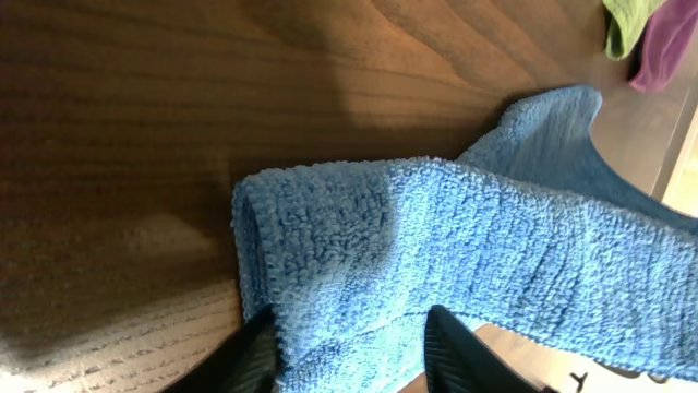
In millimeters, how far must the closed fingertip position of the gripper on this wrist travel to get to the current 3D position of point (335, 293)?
8

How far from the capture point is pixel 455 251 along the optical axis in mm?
130

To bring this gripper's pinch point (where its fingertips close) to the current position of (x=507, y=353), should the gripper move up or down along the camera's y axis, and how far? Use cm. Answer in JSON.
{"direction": "down", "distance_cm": 11.3}

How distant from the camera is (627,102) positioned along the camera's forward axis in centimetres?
36.7

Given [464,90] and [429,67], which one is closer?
[429,67]

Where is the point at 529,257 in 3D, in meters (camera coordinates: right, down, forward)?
(0.067, 0.023, 0.133)

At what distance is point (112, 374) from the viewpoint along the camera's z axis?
89 millimetres

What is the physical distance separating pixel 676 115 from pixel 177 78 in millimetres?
849

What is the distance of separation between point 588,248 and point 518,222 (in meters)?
0.032

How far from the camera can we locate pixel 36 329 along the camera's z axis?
0.247 feet

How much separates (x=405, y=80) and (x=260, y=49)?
5.9cm

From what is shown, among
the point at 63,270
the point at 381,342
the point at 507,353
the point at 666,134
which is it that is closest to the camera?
the point at 63,270

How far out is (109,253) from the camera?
81 millimetres

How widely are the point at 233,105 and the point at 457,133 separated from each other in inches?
4.30

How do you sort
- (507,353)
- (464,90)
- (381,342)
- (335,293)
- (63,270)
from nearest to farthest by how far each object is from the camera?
(63,270), (335,293), (381,342), (464,90), (507,353)

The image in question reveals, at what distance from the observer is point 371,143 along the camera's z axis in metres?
0.128

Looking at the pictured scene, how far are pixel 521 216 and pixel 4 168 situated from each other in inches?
5.67

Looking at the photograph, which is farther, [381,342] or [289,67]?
[381,342]

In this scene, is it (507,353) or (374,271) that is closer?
(374,271)

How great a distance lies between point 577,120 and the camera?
0.241 metres

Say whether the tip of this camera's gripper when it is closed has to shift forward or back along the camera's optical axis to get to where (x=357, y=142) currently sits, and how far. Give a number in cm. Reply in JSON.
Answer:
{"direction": "forward", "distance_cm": 2.8}

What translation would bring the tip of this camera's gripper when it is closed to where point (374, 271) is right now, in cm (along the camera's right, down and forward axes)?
(0.8, -1.2, 1.1)

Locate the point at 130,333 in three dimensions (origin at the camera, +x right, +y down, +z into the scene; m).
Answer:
(-0.056, 0.035, 0.089)

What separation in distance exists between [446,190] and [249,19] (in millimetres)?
80

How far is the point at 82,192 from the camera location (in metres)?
0.074

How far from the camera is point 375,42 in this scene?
11.6 cm

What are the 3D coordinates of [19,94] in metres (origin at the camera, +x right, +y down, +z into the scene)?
(-0.060, -0.018, 0.063)
